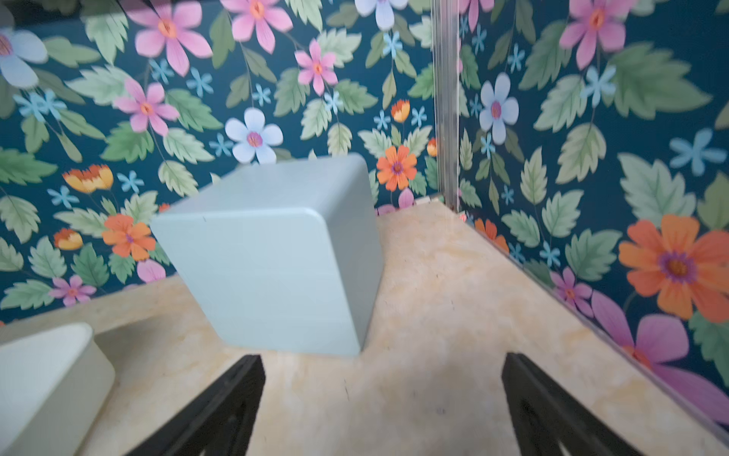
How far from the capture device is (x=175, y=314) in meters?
0.365

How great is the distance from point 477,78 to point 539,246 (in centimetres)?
24.8

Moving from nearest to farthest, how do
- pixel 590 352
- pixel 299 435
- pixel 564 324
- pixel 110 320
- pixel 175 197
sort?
1. pixel 299 435
2. pixel 590 352
3. pixel 564 324
4. pixel 110 320
5. pixel 175 197

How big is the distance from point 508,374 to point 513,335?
0.202m

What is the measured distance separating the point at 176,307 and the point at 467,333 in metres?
0.402

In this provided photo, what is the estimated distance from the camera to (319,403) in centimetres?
23.4

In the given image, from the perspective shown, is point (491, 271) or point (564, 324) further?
point (491, 271)

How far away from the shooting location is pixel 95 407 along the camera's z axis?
0.812ft

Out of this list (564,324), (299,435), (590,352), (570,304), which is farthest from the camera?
(570,304)

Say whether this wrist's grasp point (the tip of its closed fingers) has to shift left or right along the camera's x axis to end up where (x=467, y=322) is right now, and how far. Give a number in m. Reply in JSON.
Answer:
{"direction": "right", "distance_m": 0.107}

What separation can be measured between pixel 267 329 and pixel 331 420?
4.12 inches

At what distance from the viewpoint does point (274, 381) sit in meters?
0.258

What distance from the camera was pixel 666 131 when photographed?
199 mm

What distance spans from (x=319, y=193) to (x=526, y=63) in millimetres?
291

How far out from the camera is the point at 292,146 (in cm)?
43.9

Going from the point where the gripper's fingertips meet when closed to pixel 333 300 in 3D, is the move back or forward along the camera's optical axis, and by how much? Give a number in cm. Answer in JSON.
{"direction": "forward", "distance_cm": 13.5}

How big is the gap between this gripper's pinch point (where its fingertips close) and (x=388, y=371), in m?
0.176

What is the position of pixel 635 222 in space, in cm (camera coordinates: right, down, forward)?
(24.3, -0.2, 23.4)

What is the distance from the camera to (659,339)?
238mm

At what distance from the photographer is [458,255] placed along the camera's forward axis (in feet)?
1.251

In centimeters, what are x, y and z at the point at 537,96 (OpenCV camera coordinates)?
(19.6, -14.0, 30.1)

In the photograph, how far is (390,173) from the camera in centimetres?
50.1

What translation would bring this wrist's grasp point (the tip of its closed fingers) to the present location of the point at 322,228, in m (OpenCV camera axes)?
(-0.036, -0.048, 0.097)

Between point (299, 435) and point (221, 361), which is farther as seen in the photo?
point (221, 361)

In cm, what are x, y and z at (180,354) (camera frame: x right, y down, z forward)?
(-22.6, 14.4, 30.3)

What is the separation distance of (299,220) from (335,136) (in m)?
0.293

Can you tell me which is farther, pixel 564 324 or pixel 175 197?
pixel 175 197
